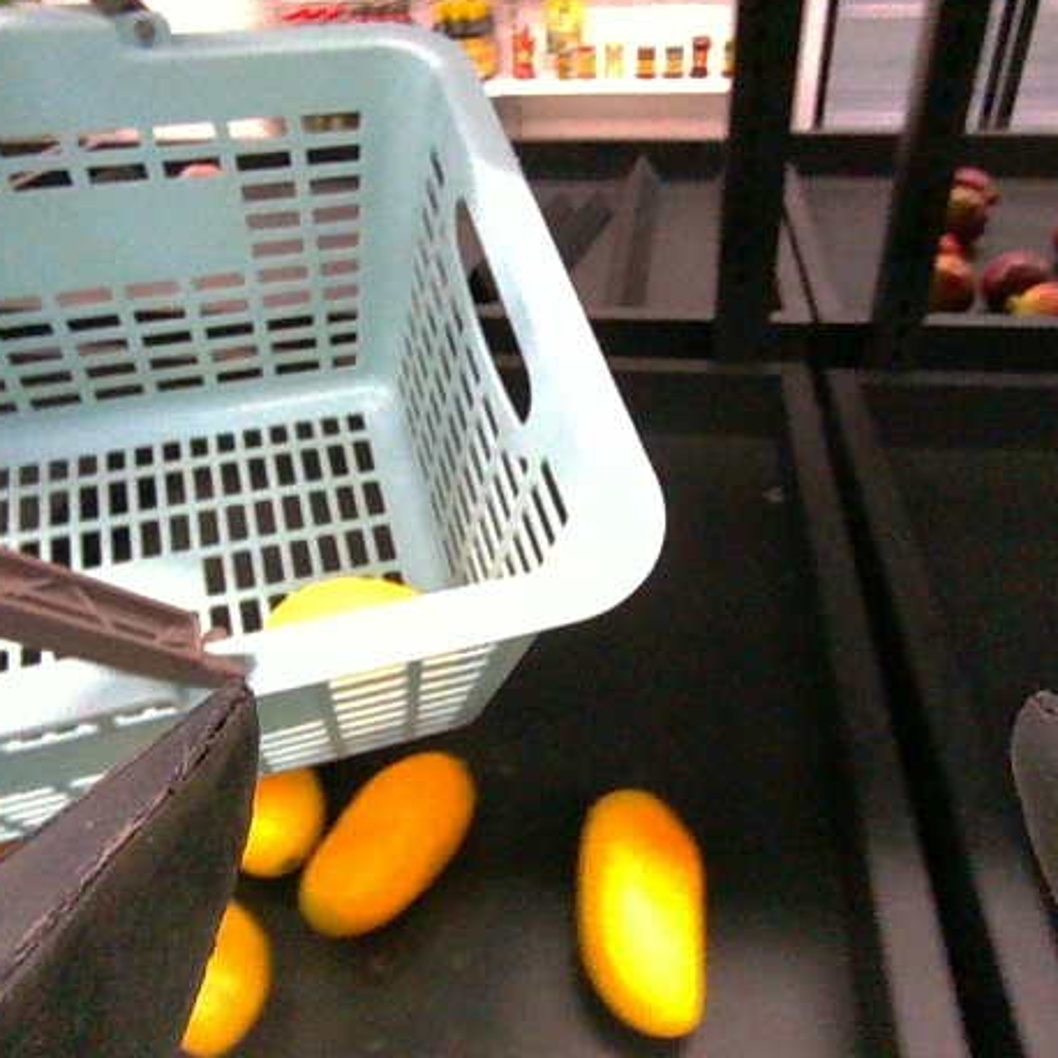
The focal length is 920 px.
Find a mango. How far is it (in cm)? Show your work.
Location: (641, 909)
Endpoints: (576, 913), (705, 913)
Size in pixels = 705 − 576 = 129 px
Real size ≈ 6.1 cm
Distance = focal length × real size / size in pixels = 920 × 6.1 / 129 = 43.5 cm
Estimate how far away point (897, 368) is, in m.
0.82
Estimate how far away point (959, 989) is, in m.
0.41
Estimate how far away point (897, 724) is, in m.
0.53
